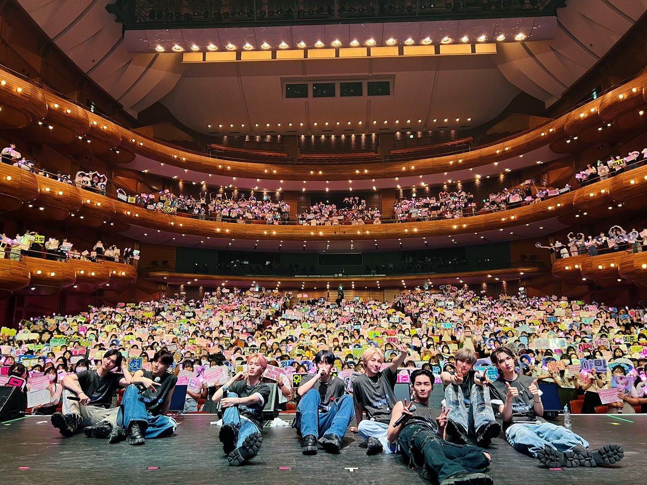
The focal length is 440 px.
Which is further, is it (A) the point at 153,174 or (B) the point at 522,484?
(A) the point at 153,174

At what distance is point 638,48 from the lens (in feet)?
68.4

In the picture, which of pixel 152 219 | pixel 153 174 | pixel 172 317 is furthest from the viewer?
pixel 153 174

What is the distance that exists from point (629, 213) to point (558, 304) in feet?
23.5

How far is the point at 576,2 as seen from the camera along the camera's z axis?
21.8 metres

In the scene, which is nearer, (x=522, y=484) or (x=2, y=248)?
(x=522, y=484)

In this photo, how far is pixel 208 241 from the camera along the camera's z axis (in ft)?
101

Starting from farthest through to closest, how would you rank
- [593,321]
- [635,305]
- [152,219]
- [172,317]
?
1. [152,219]
2. [635,305]
3. [172,317]
4. [593,321]

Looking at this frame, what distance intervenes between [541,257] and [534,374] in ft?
74.7

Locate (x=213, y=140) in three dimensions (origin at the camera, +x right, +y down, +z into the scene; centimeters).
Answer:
(-905, -842, 3609)

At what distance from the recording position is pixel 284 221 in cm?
3147

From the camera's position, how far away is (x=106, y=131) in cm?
2280

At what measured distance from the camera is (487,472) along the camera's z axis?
12.5 feet

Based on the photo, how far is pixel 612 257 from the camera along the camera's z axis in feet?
63.4

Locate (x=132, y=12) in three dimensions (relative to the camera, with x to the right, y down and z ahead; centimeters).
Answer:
(-1001, -1207, 2298)

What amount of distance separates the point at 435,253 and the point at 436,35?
15.3 meters

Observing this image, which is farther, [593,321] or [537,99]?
[537,99]

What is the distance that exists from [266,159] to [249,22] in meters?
12.4

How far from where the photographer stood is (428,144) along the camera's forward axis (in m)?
35.4

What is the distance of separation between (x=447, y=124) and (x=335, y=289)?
51.9ft

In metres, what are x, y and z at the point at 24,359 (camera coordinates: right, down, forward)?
(-7.18, 2.80, 10.51)

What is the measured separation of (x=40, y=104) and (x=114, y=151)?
8.38m

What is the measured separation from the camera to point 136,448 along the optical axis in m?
4.78
